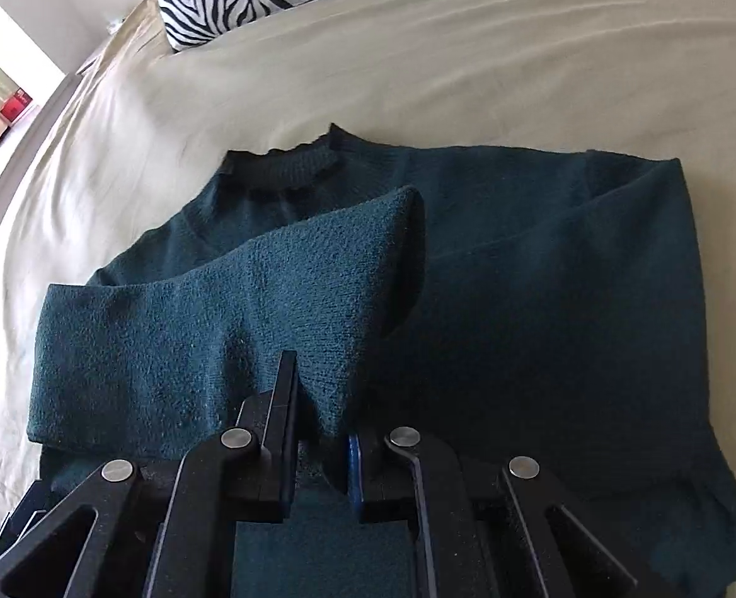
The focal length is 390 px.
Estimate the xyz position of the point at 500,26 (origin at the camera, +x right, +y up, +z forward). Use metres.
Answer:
(0.133, 0.245, 0.278)

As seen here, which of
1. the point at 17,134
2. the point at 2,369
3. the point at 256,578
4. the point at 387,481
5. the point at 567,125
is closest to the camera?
the point at 387,481

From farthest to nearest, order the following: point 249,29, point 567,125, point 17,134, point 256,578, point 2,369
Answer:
point 17,134 > point 249,29 > point 2,369 > point 567,125 > point 256,578

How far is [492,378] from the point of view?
16.7cm

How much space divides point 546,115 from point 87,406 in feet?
1.22

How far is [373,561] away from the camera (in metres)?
0.15

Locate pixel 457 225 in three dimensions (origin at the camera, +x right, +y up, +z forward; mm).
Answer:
(49, 38, 203)

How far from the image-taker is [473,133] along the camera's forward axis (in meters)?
0.24

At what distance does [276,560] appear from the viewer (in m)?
0.16

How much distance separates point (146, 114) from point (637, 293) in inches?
22.10

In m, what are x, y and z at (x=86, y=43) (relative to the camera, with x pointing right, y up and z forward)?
(-1.470, 1.349, 1.306)

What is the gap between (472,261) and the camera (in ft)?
0.63

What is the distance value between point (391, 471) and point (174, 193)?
12.67 inches

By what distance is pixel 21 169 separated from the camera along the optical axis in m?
1.02

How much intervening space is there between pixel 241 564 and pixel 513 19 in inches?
18.35

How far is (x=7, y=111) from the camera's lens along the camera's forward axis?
129.0 cm

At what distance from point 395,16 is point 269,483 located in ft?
1.41

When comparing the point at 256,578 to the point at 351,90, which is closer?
the point at 256,578

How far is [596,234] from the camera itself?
173mm

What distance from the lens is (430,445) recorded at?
0.09 meters

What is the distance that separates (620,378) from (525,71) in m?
0.23

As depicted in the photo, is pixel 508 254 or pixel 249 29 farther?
pixel 249 29

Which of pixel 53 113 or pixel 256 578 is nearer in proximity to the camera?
pixel 256 578
